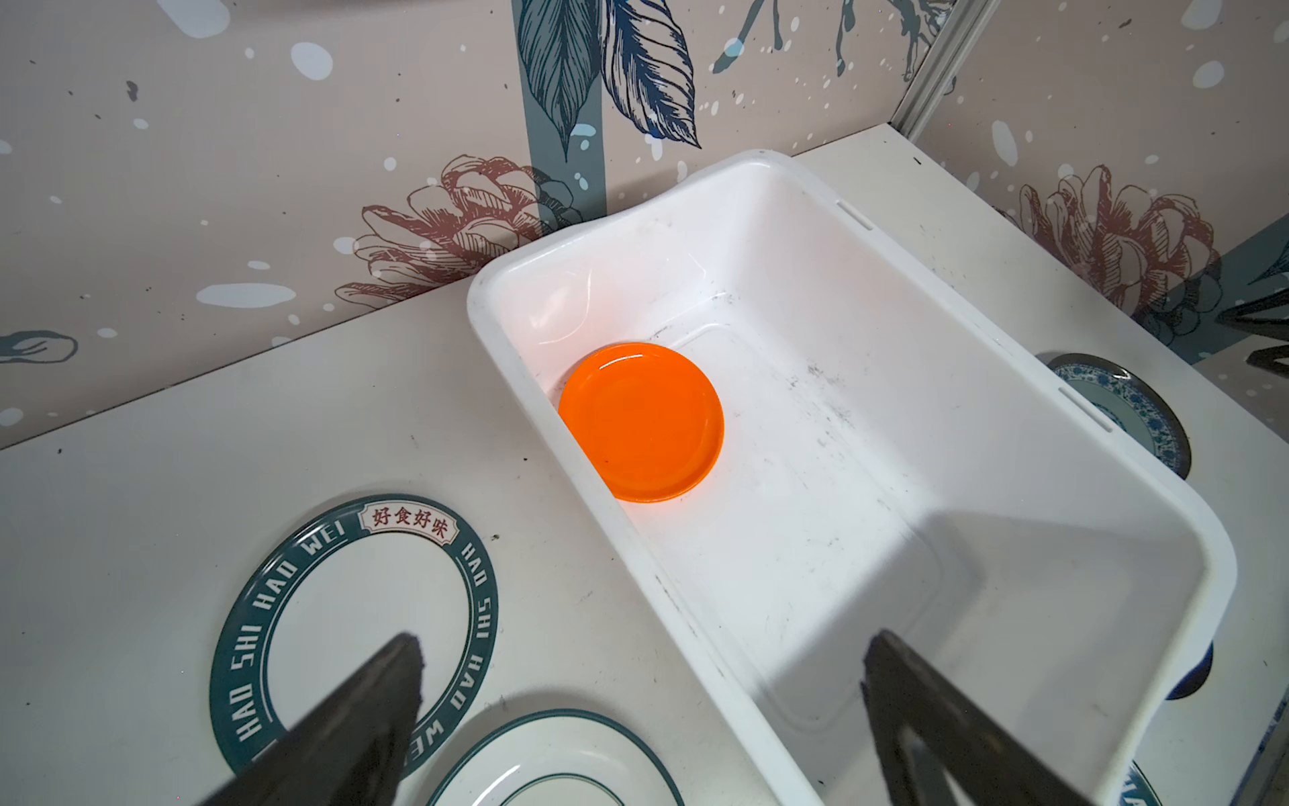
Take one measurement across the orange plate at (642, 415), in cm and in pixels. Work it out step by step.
Physical size ≈ 15.1 cm
Opposite edges: (601, 349), (694, 485)
Size in the image = √((694 − 601)² + (485 − 349)²) = 165 px
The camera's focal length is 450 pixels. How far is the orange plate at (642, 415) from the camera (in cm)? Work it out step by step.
Depth = focal length × physical size ÷ size in the image = 450 × 15.1 ÷ 165 = 41.2 cm
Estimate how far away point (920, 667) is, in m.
0.080
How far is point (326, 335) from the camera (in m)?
0.441
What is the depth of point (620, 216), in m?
0.355
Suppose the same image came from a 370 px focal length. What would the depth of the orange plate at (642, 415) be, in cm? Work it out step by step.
Depth = focal length × physical size ÷ size in the image = 370 × 15.1 ÷ 165 = 33.9 cm
